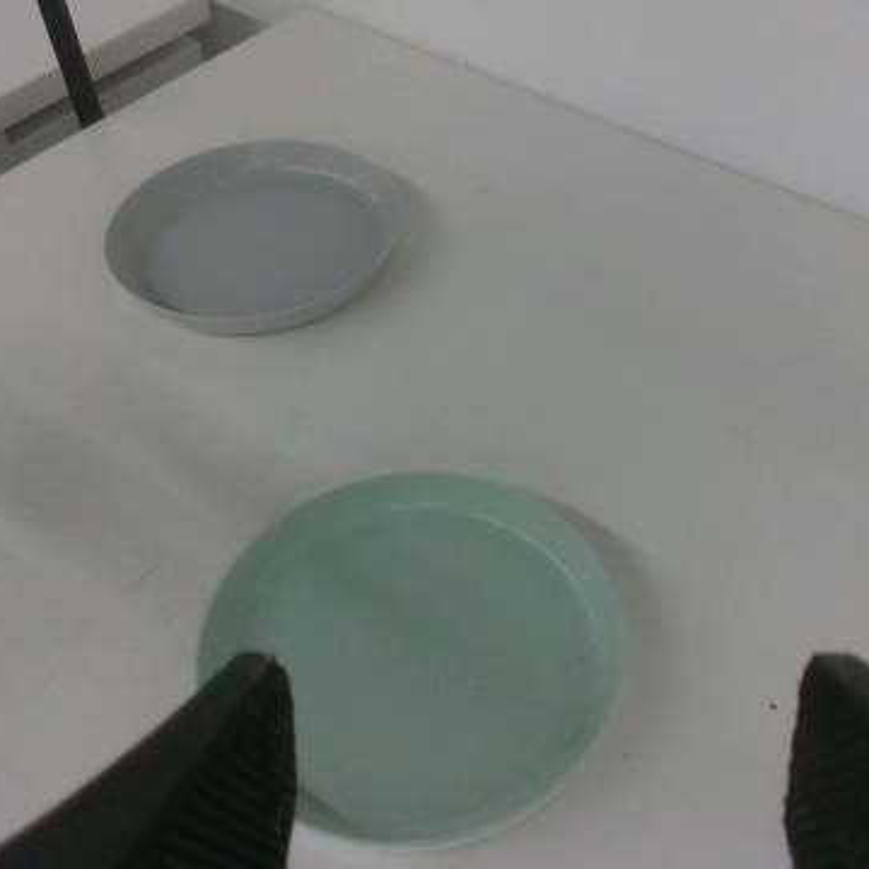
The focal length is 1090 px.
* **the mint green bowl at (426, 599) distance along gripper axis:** 35.3 centimetres
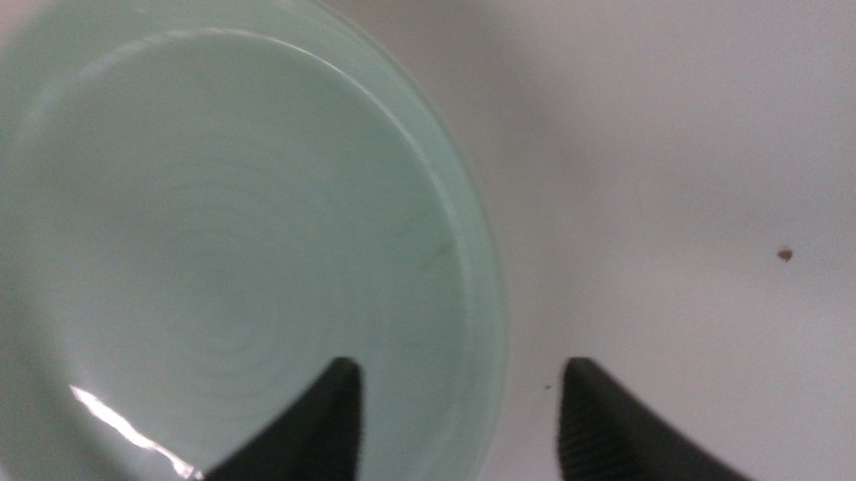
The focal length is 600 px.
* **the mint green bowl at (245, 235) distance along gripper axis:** 8.5 centimetres
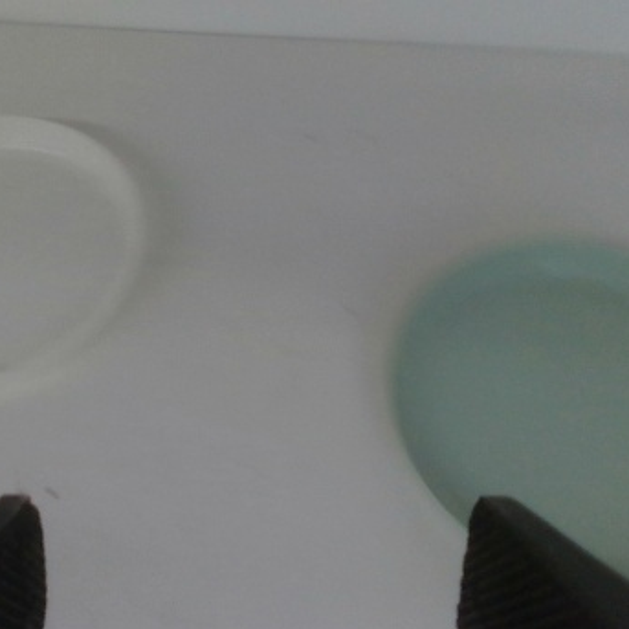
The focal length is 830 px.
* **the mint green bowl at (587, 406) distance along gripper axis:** 27.9 centimetres
